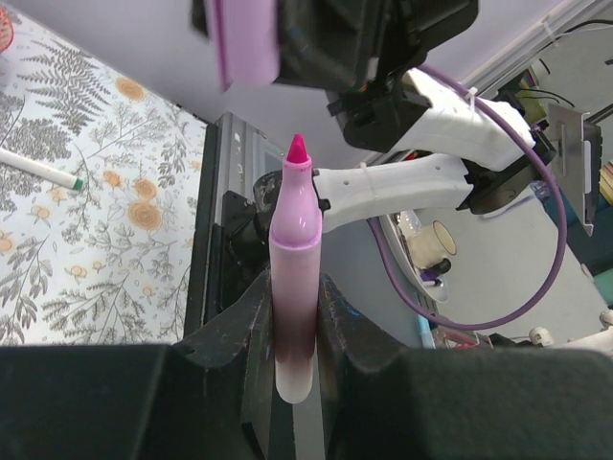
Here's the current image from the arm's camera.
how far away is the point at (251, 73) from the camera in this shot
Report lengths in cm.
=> About 10 cm.
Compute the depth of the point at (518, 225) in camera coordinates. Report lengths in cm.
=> Its depth is about 221 cm.
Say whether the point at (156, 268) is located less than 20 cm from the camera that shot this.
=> Nope.
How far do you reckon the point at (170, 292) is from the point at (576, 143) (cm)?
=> Just about 63 cm.
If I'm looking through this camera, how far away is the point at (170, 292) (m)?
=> Maybe 0.41 m.
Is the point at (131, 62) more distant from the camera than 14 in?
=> Yep.
